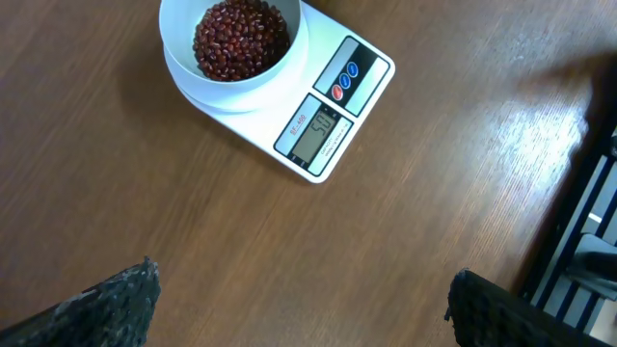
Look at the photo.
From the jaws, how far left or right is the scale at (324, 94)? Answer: Right: 0.6 inches.
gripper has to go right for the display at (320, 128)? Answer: Yes.
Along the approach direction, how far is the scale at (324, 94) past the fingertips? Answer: About 9.8 inches.
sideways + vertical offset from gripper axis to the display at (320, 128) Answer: Right: 0.5 inches; down: 1.0 inches.
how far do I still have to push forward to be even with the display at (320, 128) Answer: About 9.2 inches.
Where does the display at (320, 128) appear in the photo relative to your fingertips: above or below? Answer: Above.
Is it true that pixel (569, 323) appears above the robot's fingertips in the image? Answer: No.
